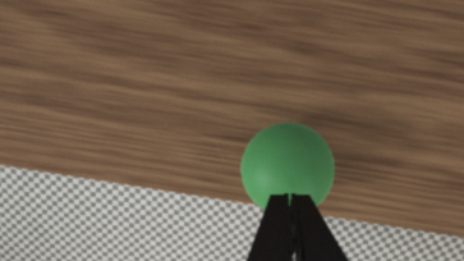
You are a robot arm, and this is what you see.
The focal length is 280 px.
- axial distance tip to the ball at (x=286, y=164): 2.1 cm
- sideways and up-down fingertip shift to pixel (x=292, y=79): 0.6 cm right, then 3.1 cm up
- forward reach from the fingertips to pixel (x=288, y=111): 7.9 cm
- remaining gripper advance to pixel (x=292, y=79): 8.5 cm
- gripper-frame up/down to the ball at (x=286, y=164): 0.6 cm up
